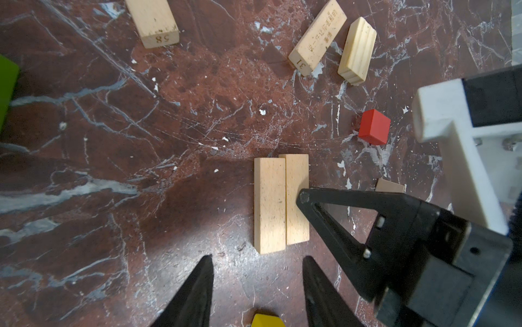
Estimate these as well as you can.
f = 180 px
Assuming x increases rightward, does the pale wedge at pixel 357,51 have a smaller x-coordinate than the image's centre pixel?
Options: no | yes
no
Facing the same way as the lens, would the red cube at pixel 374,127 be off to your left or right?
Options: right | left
right
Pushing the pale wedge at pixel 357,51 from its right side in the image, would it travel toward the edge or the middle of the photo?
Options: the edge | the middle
the middle
